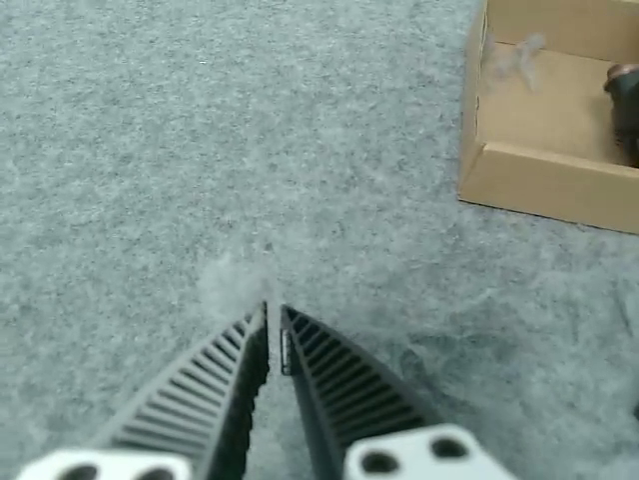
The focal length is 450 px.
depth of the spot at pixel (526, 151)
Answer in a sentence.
From the lens, the spot at pixel (526, 151) is about 20.0 cm away.
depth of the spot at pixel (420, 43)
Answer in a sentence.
From the lens, the spot at pixel (420, 43) is about 29.3 cm away.
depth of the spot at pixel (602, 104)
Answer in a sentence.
From the lens, the spot at pixel (602, 104) is about 27.4 cm away.
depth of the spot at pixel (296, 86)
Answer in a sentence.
From the lens, the spot at pixel (296, 86) is about 27.5 cm away.
